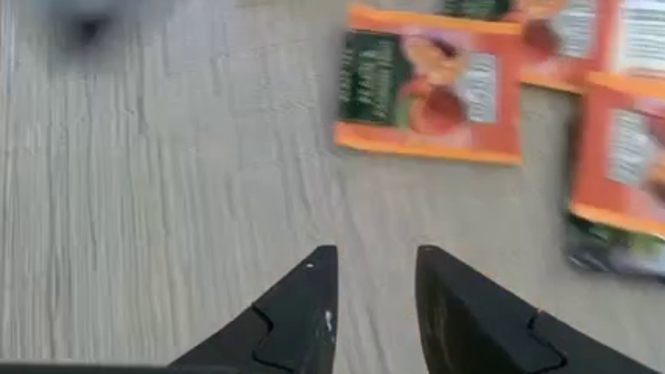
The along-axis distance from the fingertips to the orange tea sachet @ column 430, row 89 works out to 0.108m.
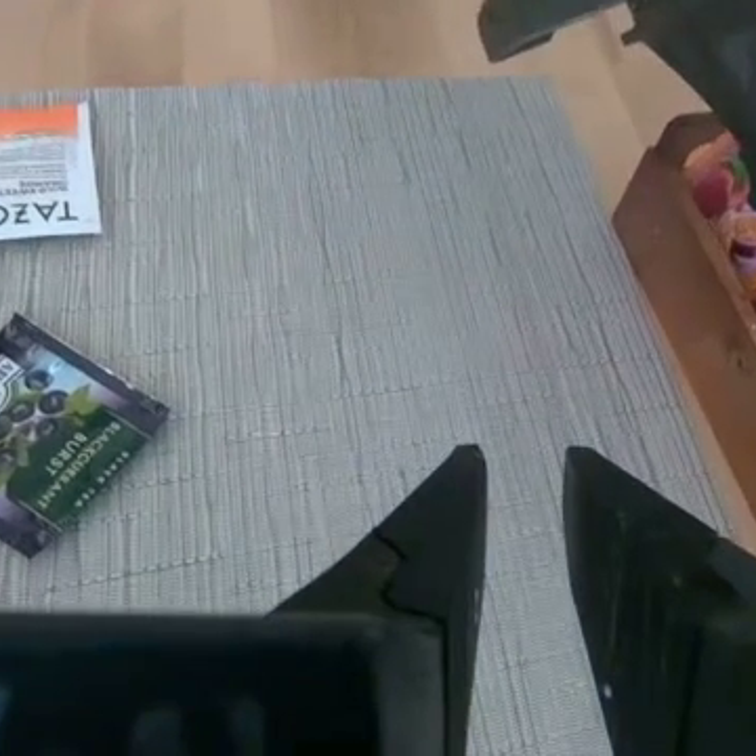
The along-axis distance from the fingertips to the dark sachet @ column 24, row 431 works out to 0.118m.
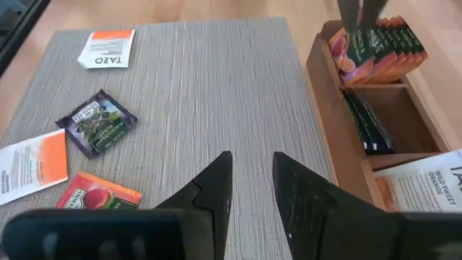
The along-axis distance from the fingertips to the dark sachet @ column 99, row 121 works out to 0.155m.
